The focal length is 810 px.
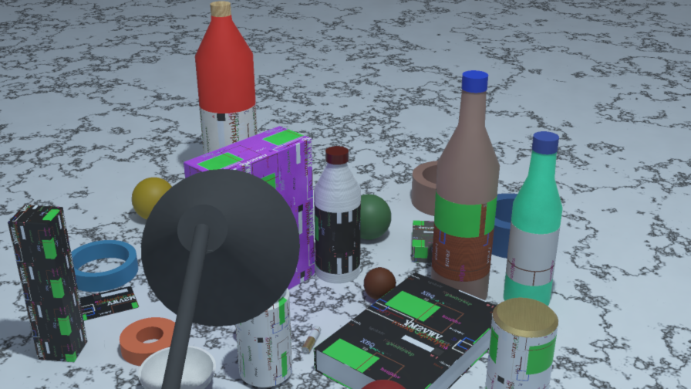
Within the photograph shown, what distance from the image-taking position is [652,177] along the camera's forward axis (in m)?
1.378

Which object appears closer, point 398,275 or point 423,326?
point 423,326

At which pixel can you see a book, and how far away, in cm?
(409, 338), 93.0 cm

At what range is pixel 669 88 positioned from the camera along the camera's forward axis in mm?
1772

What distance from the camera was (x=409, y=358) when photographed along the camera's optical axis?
0.898 meters

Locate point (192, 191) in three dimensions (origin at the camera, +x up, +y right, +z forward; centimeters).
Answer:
(0.3, -13.1, 68.8)

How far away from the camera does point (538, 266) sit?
0.999 m

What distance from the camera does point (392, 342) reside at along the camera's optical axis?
0.924 m

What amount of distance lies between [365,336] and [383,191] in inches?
17.17

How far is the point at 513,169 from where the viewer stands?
140.6cm

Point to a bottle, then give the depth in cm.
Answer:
(535, 226), 97.4 cm

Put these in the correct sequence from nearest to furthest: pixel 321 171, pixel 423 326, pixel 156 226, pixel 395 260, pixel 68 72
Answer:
pixel 156 226 < pixel 423 326 < pixel 395 260 < pixel 321 171 < pixel 68 72

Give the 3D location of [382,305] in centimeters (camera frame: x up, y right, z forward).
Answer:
(-13.6, 4.5, 98.9)

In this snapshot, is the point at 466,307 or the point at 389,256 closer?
the point at 466,307

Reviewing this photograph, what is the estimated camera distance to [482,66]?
1.906 metres

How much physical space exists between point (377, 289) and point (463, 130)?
0.233 m

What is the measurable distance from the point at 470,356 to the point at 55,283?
1.560 ft

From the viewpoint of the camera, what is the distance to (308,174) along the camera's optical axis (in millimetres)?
1030

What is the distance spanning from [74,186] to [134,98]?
1.369 ft
